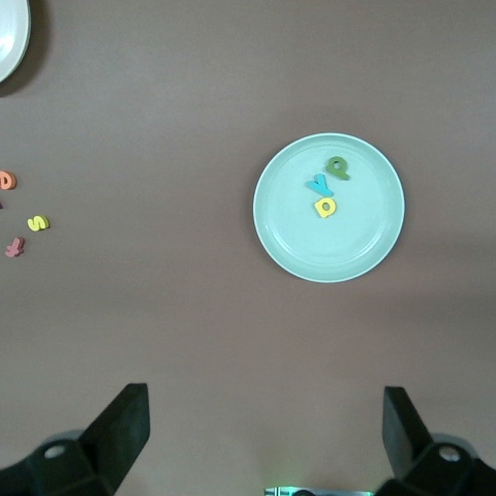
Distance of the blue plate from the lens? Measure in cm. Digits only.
55.9

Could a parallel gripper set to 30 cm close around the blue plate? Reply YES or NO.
YES

